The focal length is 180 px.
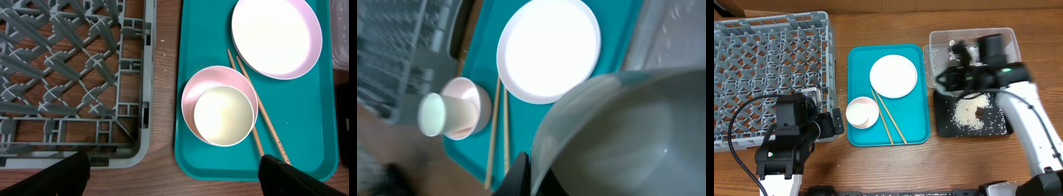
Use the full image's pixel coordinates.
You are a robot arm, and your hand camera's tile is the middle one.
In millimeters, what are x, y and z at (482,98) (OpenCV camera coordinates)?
(-88, 3, 325)

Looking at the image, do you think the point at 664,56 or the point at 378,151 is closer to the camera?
the point at 664,56

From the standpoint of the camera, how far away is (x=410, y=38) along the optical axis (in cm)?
52.0

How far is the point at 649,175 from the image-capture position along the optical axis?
0.116 metres

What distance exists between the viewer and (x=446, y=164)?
0.412 metres

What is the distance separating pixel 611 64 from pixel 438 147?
0.424m

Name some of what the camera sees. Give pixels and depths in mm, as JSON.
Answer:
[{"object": "grey bowl", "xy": [618, 137], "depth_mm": 119}]

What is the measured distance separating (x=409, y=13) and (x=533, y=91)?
19.53 inches

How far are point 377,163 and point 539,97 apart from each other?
2.005 feet

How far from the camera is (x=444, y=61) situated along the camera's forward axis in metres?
0.400

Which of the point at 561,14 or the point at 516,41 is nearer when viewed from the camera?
the point at 561,14

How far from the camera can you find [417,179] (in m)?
0.457

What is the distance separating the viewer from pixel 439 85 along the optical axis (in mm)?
405

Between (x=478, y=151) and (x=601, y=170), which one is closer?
(x=601, y=170)

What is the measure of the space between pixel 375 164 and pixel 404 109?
0.386m

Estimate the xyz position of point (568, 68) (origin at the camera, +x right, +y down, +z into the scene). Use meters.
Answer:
(0.062, -0.047, 0.286)

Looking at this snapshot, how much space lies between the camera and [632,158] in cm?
12.0

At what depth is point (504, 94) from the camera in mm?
342
